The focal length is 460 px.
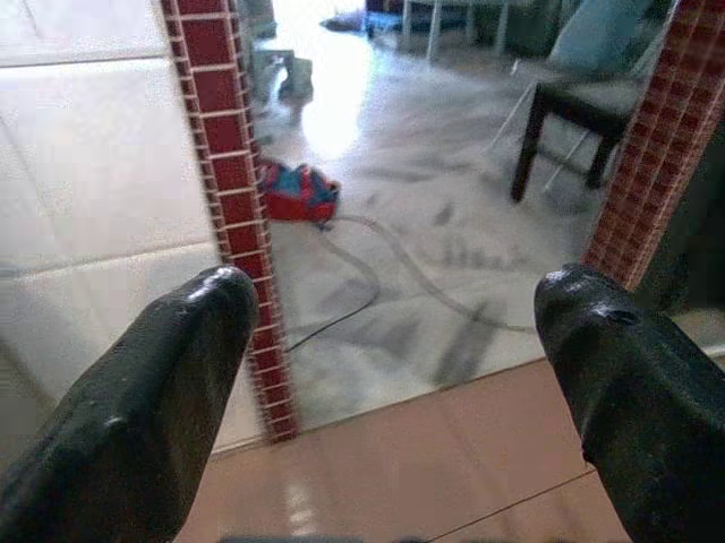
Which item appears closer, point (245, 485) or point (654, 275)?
point (245, 485)

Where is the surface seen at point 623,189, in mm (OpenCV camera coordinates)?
(579, -179, 1025)

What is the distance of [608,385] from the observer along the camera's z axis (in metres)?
0.074

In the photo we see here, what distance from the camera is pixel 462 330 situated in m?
1.101

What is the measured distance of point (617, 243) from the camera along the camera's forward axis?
3.508ft

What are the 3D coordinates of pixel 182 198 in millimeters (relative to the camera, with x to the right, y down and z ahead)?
(-232, -90, 587)

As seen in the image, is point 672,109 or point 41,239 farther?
point 672,109

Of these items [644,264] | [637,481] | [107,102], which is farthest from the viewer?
[644,264]

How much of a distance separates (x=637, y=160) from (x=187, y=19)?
36.27 inches

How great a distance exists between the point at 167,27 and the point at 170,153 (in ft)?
0.450

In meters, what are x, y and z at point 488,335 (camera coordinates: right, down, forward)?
(0.293, 0.156, 1.090)

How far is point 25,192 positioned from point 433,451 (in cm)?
77.8

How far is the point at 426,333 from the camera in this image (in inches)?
43.01

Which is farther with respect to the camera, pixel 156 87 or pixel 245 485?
pixel 245 485

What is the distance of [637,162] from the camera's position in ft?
3.231

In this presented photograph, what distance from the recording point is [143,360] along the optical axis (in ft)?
0.208

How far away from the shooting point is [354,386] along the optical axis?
980 mm

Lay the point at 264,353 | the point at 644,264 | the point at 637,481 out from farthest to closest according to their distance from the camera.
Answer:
the point at 644,264 → the point at 264,353 → the point at 637,481

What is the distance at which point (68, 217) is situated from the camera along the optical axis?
0.555 meters

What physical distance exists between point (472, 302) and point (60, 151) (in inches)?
36.42

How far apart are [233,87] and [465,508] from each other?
77.9 centimetres

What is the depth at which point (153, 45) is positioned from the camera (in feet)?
1.588
